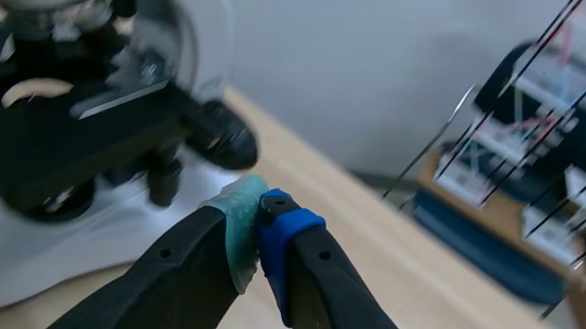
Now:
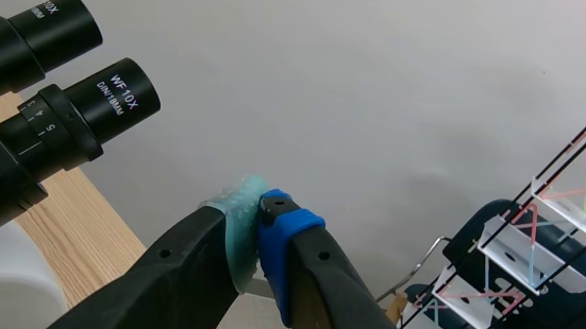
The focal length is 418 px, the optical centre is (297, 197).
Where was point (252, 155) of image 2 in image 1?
[282, 30]
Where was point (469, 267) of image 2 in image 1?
[502, 107]
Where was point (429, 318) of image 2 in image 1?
[465, 164]
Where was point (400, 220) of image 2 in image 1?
[427, 82]
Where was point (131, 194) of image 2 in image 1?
hidden
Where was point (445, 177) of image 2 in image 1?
[470, 30]
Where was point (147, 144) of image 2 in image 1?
hidden
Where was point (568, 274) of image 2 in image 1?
out of view
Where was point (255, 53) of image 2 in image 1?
out of view
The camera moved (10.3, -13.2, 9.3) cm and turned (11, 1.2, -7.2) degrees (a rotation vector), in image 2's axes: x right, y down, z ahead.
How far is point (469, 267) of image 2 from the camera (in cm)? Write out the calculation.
Match in image 1: (502, 107)
Lens distortion: small
Corrected for the turn = (502, 107) rotated by (-11, -1.2, 7.2) degrees = (492, 214)
Shift in y = 214 - 267 = -53 px
Pixels from centre = 214 - 197 = 17 px
Depth = (focal length * move down - pixels from centre * move ahead) / shift = (418 * (-13.2) - 17 * 9.3) / (-53) = (-5517.6 - 158.1) / (-53) = -5675.7 / (-53) = 107.1 cm
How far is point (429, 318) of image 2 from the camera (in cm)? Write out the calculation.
Match in image 1: (465, 164)
Lens distortion: small
Corrected for the turn = (465, 164) rotated by (-11, -1.2, 7.2) degrees = (454, 265)
Shift in y = 265 - 318 = -53 px
Pixels from centre = 265 - 197 = 68 px
Depth = (focal length * move down - pixels from centre * move ahead) / shift = (418 * (-13.2) - 68 * 9.3) / (-53) = (-5517.6 - 632.4) / (-53) = -6150 / (-53) = 116.0 cm
